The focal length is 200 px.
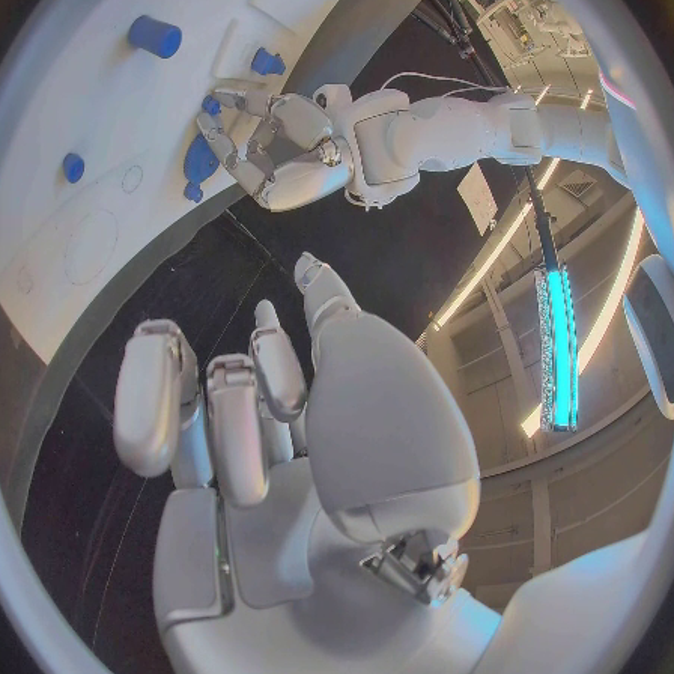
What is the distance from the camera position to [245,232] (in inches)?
34.09

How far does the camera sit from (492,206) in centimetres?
92.7

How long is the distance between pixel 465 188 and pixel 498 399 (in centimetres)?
210.2

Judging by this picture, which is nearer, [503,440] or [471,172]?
[471,172]

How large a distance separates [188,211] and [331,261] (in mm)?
814

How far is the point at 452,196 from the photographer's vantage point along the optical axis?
90.9 centimetres

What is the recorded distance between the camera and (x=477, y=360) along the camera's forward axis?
239.7 cm

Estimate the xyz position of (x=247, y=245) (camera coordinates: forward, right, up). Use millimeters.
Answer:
(878, -427, 351)

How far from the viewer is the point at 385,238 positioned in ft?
3.250

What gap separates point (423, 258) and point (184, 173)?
110.5cm

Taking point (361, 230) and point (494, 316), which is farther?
point (494, 316)

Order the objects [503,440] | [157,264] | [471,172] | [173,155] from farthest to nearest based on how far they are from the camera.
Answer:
[503,440]
[471,172]
[157,264]
[173,155]

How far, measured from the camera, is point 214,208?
304 mm

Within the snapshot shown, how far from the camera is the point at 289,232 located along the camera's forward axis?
0.953 metres

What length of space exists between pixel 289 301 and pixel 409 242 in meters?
0.692

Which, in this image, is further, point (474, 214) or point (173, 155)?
point (474, 214)

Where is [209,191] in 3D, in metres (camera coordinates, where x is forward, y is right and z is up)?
(0.254, -0.202, 0.187)

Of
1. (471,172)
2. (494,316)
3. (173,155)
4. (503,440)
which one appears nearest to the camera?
(173,155)

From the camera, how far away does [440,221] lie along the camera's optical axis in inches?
37.84

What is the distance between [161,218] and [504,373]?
9.893 ft

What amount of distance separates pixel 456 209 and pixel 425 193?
0.209 metres

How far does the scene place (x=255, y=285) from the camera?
89.9 cm

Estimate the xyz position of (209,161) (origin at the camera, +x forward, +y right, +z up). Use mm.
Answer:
(177, -149, 168)
